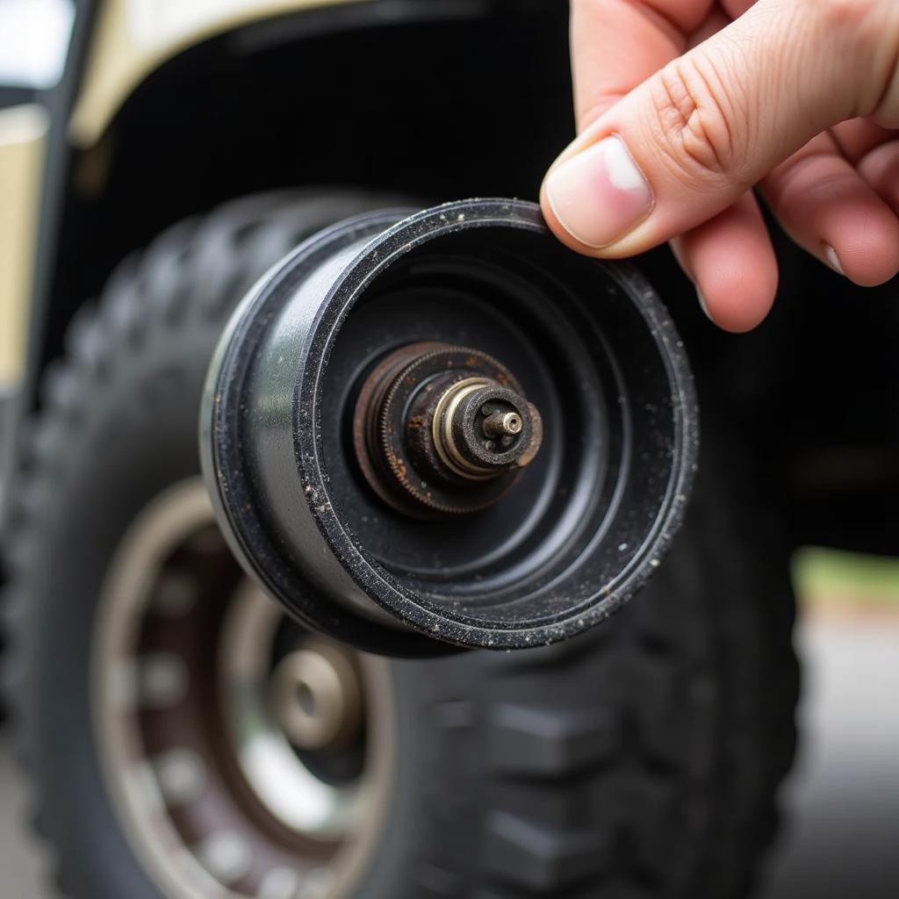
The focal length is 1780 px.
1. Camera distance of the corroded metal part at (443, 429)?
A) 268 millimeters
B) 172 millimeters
A)
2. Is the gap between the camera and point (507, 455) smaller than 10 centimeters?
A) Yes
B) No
B)
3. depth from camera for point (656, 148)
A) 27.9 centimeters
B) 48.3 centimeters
A)
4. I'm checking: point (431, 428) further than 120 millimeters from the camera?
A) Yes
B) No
A)
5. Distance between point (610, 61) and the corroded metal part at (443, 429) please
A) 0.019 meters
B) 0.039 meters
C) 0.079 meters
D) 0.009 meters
C)
